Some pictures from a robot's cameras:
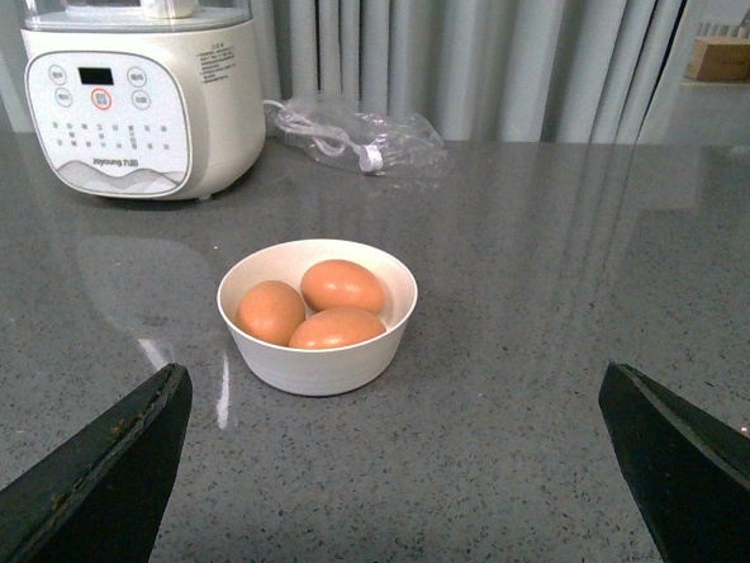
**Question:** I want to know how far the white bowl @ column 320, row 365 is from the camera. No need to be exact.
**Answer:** ~263 mm.

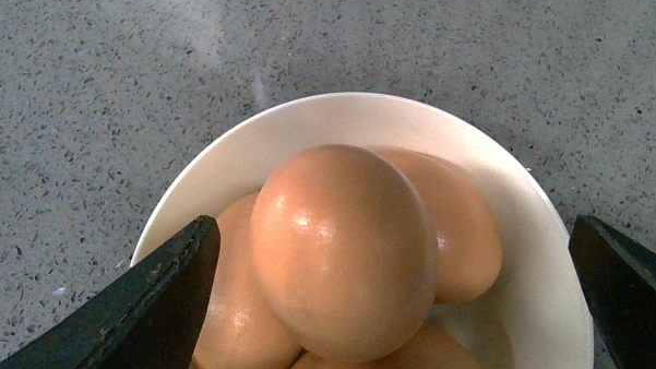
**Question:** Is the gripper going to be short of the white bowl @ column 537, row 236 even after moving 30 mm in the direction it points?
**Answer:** No.

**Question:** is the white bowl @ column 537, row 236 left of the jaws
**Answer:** No.

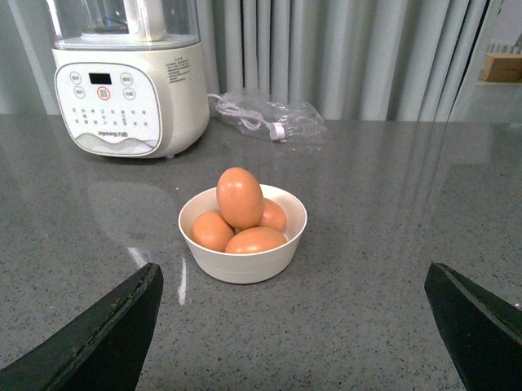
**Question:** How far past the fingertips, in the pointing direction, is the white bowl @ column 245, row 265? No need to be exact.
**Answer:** ~128 mm.

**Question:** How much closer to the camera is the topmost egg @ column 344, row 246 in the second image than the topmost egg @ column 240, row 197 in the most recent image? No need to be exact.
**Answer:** 205 mm.

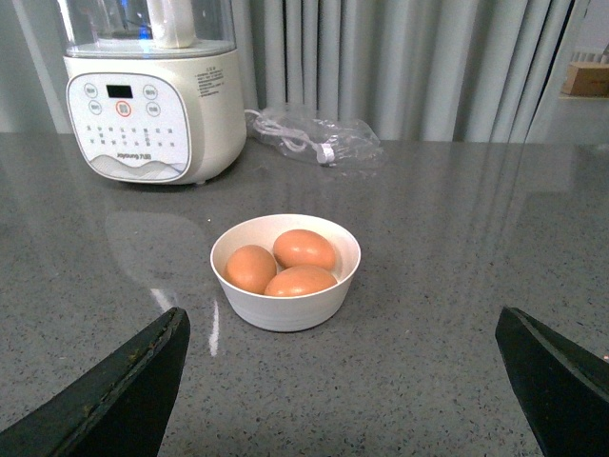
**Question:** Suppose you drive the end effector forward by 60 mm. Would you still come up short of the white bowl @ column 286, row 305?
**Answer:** Yes.

